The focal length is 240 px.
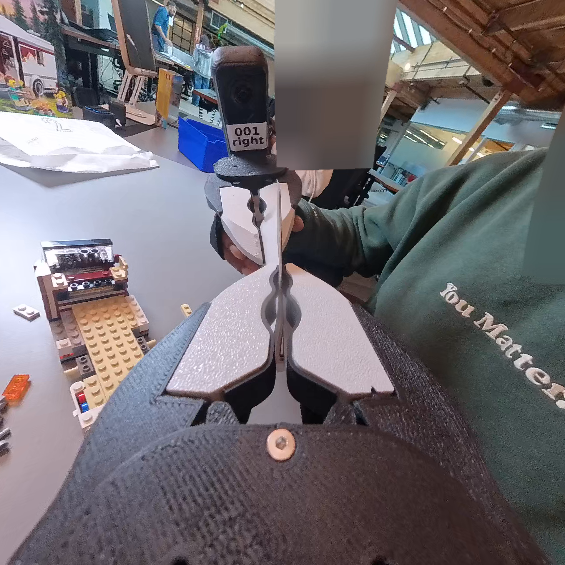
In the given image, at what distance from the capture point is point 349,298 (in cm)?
47.6

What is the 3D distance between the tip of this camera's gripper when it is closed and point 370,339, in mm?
76

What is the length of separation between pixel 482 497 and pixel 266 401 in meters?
0.206

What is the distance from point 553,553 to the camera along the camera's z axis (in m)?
0.152

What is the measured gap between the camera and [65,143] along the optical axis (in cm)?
40.6

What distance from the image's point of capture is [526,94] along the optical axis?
4.109 m

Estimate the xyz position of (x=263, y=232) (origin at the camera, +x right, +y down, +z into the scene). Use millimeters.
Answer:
(-14, -38, 179)

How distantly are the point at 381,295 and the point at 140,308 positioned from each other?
298mm

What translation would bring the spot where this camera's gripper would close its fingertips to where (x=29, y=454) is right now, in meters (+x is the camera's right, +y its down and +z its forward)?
(-0.156, 0.116, 0.002)

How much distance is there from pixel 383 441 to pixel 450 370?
0.234 metres

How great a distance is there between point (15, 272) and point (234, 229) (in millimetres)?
232

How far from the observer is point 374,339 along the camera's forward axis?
8.0 cm

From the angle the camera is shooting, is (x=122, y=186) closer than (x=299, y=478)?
No

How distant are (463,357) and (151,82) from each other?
5648mm

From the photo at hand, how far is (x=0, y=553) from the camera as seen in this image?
0.388 ft

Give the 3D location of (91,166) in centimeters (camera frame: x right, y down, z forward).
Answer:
(-33.4, -20.3, 41.5)

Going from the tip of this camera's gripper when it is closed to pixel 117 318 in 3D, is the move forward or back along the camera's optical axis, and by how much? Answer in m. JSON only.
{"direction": "forward", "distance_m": 0.070}

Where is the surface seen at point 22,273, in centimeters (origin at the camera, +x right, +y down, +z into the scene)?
(-25.7, -0.9, 23.4)

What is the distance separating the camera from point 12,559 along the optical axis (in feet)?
0.372

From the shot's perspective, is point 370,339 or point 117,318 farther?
point 117,318

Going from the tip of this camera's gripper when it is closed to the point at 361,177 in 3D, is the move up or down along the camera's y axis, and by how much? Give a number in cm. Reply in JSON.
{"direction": "up", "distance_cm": 51.2}

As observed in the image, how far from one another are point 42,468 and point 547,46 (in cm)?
647.3

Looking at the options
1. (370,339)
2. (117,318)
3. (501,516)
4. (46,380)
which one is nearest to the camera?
(501,516)

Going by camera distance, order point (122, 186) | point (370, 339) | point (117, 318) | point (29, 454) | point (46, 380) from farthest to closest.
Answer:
point (122, 186) → point (117, 318) → point (46, 380) → point (29, 454) → point (370, 339)

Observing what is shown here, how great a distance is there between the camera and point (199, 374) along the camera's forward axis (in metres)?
0.068

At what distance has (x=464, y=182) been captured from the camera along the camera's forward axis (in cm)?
30.4

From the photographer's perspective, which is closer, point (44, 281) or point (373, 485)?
point (373, 485)
